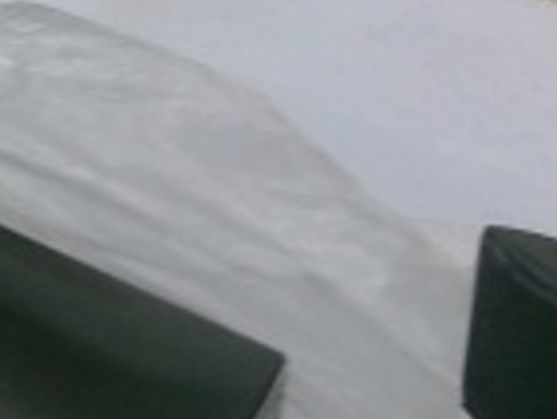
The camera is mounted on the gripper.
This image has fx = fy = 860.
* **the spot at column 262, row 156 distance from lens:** 33 centimetres
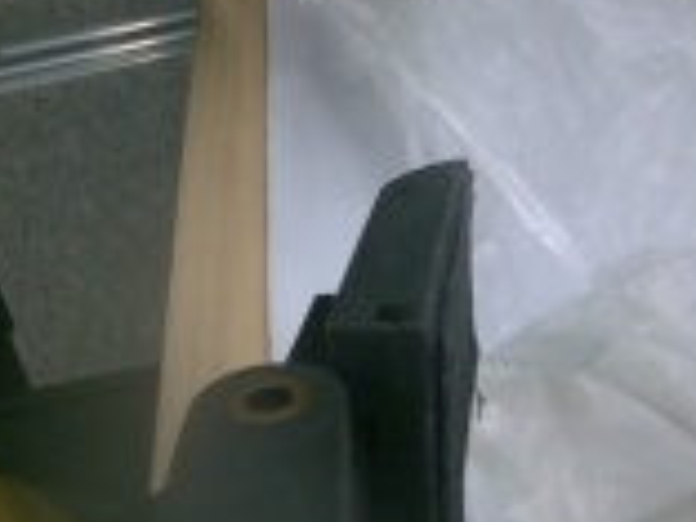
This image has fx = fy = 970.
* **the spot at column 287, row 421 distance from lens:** 7 centimetres
